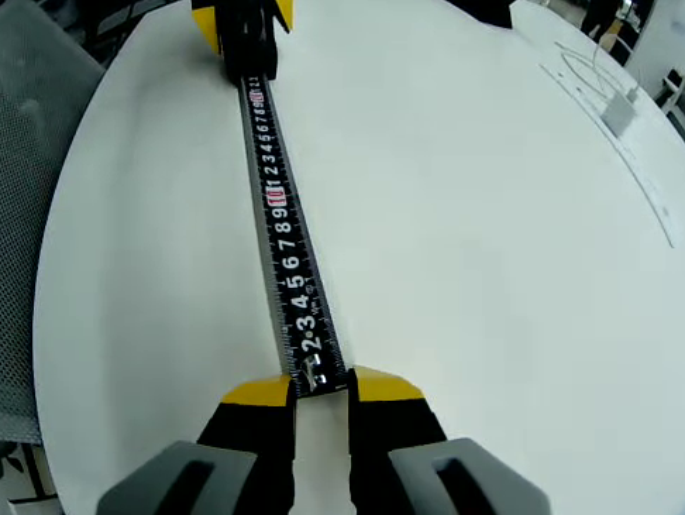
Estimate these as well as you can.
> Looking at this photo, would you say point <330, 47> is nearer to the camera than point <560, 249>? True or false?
False
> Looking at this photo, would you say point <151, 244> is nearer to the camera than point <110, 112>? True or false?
True
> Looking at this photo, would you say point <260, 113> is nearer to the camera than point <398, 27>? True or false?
True
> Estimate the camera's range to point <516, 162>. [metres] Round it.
0.20
